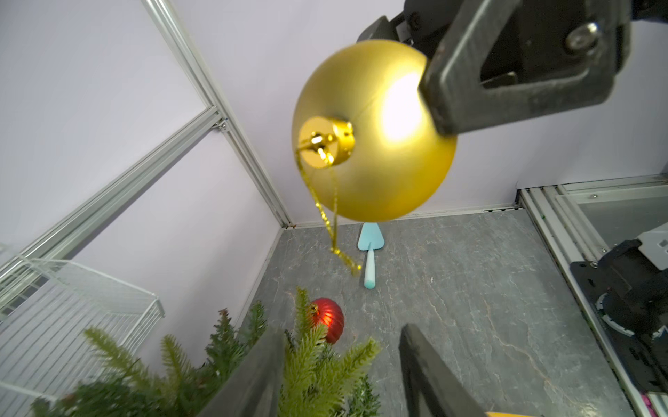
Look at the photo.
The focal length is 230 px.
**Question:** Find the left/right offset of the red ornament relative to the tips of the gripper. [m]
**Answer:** left by 0.011

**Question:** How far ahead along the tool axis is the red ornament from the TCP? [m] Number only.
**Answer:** 0.146

